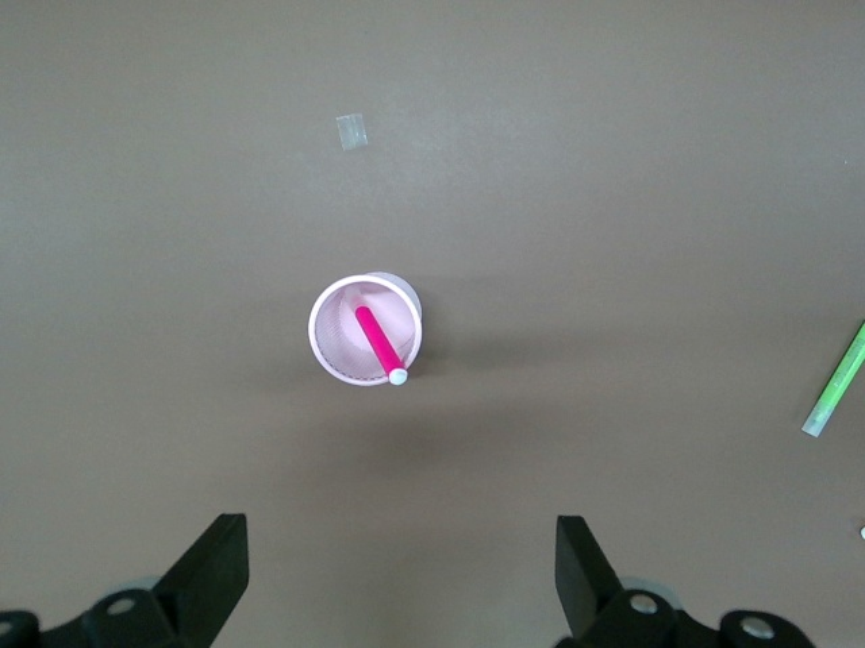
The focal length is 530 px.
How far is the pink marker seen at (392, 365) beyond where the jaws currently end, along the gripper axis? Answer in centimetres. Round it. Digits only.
25
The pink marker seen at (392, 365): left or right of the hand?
left
